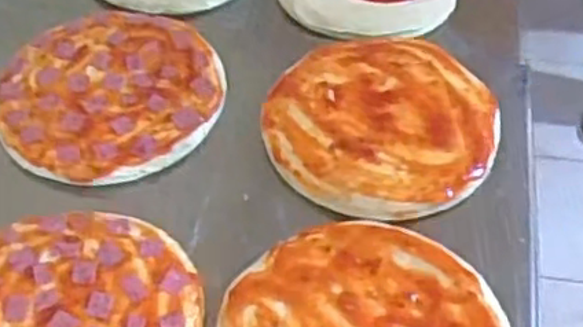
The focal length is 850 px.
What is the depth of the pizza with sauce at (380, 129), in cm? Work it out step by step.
Opposite edges: (259, 126), (500, 126)
Real size ≈ 20.8 cm
Apparent size = 500 - 259 = 241 px
Distance from the camera = focal length * real size / apparent size = 850 * 20.8 / 241 = 73.4 cm
